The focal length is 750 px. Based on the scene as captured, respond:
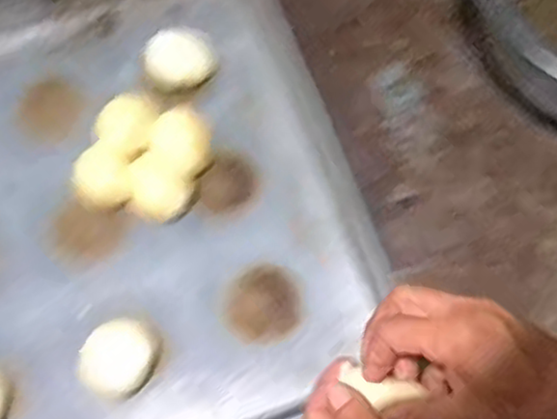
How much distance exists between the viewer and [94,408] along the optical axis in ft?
2.057

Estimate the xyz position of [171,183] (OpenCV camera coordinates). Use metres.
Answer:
(-0.097, -0.022, 0.691)

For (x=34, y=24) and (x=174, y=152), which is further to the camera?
(x=34, y=24)

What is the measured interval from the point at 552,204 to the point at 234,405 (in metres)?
0.339

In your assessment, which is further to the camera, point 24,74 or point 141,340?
point 24,74

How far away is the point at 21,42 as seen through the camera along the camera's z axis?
2.542 feet

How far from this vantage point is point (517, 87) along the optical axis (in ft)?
2.321

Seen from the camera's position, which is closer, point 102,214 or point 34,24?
point 102,214

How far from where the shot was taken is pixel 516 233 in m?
0.664

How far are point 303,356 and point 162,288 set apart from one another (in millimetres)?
143

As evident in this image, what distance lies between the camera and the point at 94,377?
618mm

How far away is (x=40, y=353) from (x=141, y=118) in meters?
0.229

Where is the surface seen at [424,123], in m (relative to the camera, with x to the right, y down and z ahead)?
(0.141, -0.082, 0.720)

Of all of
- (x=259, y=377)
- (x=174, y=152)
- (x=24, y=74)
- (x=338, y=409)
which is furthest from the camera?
(x=24, y=74)

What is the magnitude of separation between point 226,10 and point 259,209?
0.750ft

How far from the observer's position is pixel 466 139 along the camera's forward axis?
0.709 m

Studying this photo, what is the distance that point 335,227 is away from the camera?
665 mm

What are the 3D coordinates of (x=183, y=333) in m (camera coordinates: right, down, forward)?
(-0.083, 0.110, 0.656)

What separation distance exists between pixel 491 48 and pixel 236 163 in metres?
0.268

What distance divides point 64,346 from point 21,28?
330 millimetres

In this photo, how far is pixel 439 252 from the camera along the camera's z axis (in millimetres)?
668

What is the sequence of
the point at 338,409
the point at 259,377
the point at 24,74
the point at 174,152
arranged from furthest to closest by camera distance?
the point at 24,74 → the point at 174,152 → the point at 259,377 → the point at 338,409

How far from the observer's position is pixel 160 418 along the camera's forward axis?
62.1 centimetres
